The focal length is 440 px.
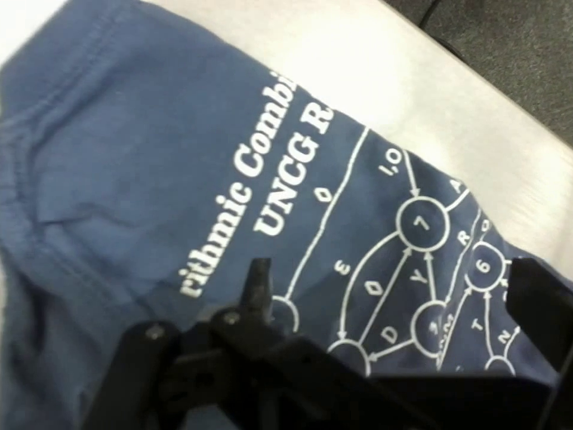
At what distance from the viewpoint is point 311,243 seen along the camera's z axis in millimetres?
216

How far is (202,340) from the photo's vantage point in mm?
114

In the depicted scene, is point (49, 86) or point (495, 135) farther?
point (495, 135)

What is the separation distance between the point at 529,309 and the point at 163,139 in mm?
155

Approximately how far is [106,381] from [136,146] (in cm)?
11.9

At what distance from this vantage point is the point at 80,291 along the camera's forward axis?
183mm

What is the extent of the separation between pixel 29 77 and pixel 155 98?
0.150 feet

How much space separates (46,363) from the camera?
19.1cm

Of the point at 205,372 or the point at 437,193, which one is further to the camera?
the point at 437,193

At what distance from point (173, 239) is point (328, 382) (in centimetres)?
12.9

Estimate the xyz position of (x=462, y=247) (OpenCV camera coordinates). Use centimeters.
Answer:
(8.9, 1.6, 21.8)

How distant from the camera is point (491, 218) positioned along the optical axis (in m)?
0.261

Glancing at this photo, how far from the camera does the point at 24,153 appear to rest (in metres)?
0.175

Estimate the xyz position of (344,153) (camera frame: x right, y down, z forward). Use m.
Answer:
(0.029, -0.030, 0.215)

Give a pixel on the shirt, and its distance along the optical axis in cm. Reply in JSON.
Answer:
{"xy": [141, 155], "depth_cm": 19.0}

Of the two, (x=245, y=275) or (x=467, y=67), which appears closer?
(x=245, y=275)

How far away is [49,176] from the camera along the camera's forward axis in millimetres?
182

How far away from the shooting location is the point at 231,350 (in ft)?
0.346
